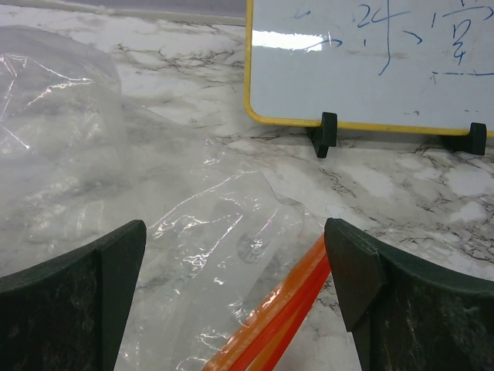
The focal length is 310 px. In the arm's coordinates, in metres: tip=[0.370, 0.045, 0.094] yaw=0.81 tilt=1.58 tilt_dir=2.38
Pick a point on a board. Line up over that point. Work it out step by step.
Board: at (405, 66)
Where the gripper would land: (229, 287)
Offset right in the image ≈ 0.167 m
Offset up in the image ≈ 0.196 m
Image right, in the arm's axes = (cos(yaw), sin(yaw)) = (cos(0.81), sin(0.81)) = (0.689, 0.724)
Image up, in the arm's axes = (-sin(yaw), cos(yaw)) = (-0.724, 0.689)
Move = offset right × image right + offset up × image up = 0.167 × (0.689, 0.724) + 0.196 × (-0.724, 0.689) = (-0.027, 0.256) m
New position = tip + move = (0.370, 0.045) + (-0.027, 0.256) = (0.343, 0.301) m
Length of the move = √((-0.027)² + 0.256²) = 0.257 m
Lined up already (within 0.02 m)? 0.257 ≥ 0.02, so no
